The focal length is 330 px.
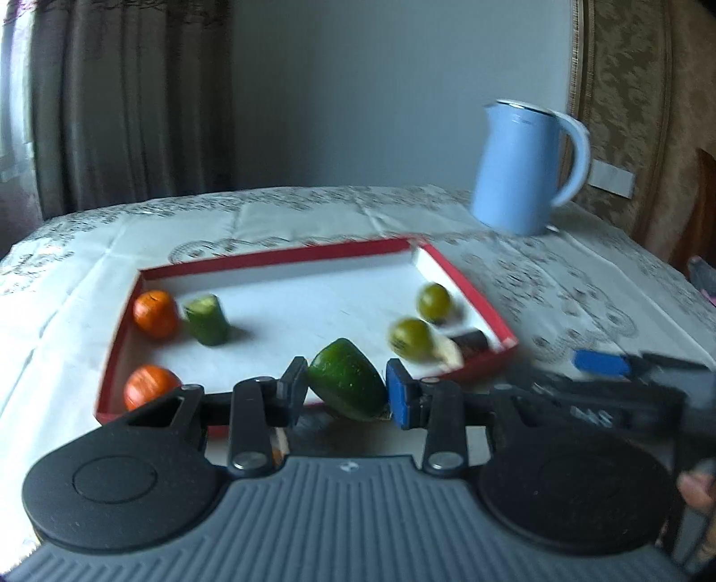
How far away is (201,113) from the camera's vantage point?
1.034 meters

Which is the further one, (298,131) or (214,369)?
(298,131)

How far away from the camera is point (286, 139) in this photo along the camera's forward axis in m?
1.177

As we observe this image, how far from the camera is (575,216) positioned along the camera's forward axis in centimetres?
67.8

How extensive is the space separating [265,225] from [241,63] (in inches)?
39.38

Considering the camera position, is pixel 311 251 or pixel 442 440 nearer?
pixel 442 440

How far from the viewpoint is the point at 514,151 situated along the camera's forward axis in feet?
1.579

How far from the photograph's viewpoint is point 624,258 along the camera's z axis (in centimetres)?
49.8

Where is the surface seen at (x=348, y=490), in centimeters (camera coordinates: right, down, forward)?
(0.0, 3.8, 5.3)

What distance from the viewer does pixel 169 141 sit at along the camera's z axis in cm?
86.8

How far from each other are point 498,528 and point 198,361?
0.254 metres

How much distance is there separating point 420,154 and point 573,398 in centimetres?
110.6

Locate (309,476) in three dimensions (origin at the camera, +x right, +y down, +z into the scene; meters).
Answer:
(-0.008, 0.037, 0.057)

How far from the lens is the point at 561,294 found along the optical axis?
1.205 ft

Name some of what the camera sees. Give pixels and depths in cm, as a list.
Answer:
- green cucumber chunk [347,381]: 13.6 cm
- red tray [278,258]: 34.5 cm
- tangerines [155,314]: 24.8 cm
- green tomatoes [412,337]: 25.2 cm

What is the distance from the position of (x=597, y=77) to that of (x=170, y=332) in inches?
47.82

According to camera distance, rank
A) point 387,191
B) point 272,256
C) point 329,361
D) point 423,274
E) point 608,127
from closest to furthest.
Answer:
point 329,361 → point 272,256 → point 423,274 → point 387,191 → point 608,127

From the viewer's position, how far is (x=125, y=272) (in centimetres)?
35.1
